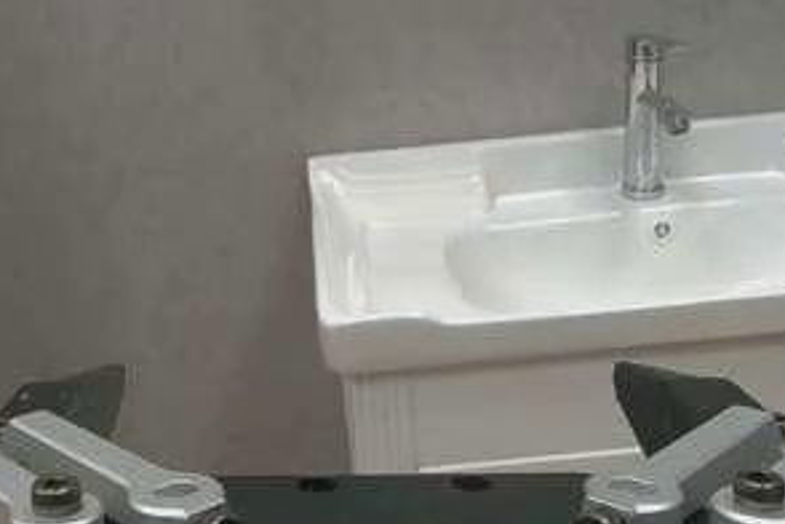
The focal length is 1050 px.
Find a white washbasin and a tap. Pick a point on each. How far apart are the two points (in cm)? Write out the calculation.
White washbasin: pixel (476, 249), depth ~ 118.6 cm
Tap: pixel (652, 113), depth ~ 122.1 cm
Offset in the image plane ~ 26.1 cm
Depth offset = 122.1 - 118.6 = 3.5 cm
Straight-line distance = sqrt(offset in the image plane**2 + depth offset**2) = sqrt(26.1**2 + 3.5**2) = 26.3 cm
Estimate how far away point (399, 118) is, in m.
1.299
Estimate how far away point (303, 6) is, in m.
1.268
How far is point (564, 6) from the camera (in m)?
1.277
